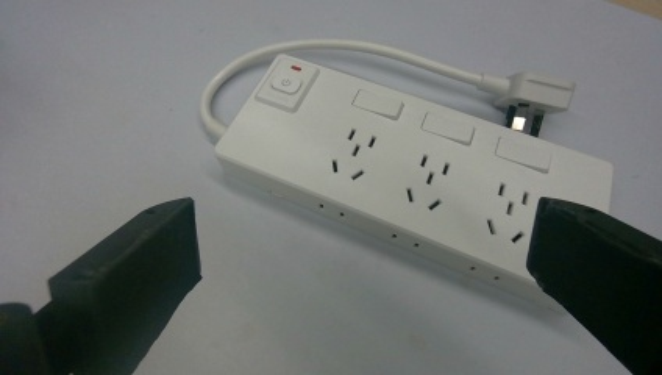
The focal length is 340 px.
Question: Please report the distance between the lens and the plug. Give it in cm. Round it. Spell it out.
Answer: twenty centimetres

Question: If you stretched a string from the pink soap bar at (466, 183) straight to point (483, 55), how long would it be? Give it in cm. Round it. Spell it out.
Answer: no pink soap bar visible

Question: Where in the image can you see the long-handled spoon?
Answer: no long-handled spoon visible

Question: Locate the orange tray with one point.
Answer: not in this picture

